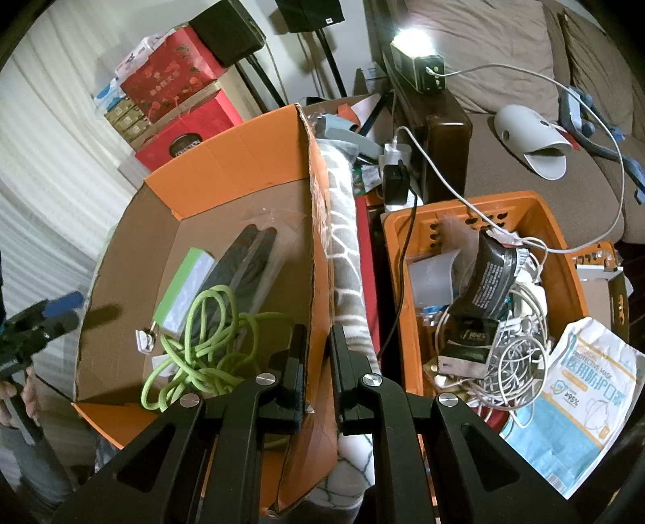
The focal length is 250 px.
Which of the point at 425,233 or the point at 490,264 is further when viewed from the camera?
the point at 425,233

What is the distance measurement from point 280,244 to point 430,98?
375 mm

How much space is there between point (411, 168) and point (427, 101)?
13.7cm

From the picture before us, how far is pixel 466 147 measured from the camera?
0.31 meters

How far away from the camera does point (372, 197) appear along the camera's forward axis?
1.576 ft

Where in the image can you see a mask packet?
(581, 395)

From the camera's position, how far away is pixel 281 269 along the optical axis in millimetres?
232

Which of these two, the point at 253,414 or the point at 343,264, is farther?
the point at 343,264

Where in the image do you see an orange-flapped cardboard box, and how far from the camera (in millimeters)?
[226, 161], 260 millimeters

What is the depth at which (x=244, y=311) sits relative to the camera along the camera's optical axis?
222mm

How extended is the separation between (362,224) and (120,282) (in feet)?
1.13

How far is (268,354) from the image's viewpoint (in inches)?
7.64

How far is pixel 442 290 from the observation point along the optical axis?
259 millimetres

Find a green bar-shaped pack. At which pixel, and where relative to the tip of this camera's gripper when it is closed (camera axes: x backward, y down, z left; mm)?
[184,290], offset (-111, -12, 144)

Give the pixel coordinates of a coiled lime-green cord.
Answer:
[202, 347]

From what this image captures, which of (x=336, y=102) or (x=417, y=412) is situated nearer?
(x=417, y=412)

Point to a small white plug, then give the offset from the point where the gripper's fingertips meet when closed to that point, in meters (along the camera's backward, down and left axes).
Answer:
[145, 341], offset (-0.100, 0.048, 0.199)

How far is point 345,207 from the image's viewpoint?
0.26 metres

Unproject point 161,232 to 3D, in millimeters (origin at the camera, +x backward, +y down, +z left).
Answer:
(-303, -52, 222)

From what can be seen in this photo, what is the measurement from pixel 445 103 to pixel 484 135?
0.26m

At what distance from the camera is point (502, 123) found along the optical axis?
404mm

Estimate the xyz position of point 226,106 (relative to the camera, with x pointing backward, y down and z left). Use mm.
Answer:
(-534, -438, 244)
